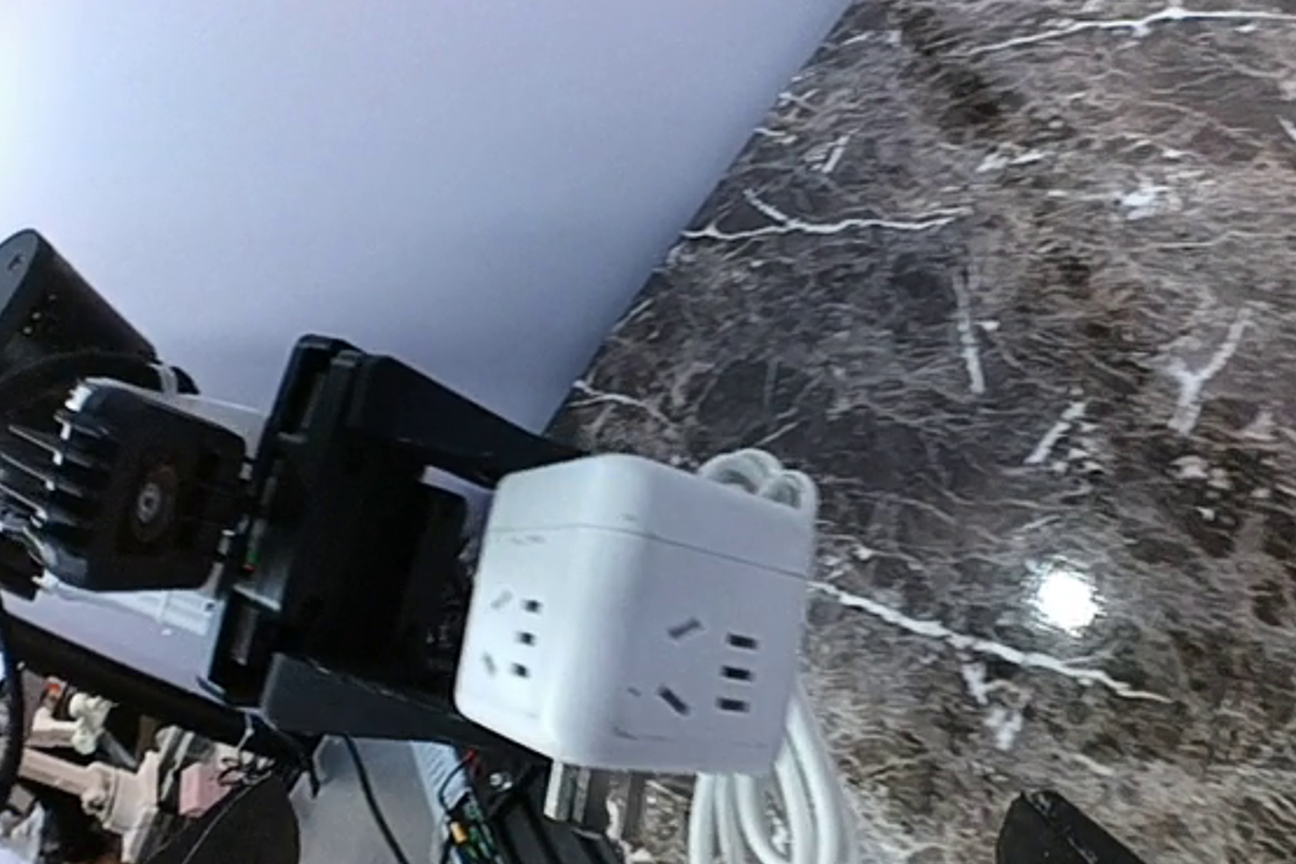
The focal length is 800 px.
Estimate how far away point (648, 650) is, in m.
0.14
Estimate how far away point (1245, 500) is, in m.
0.27
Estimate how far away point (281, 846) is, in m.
0.08
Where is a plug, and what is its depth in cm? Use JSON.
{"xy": [638, 605], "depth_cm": 14.1}
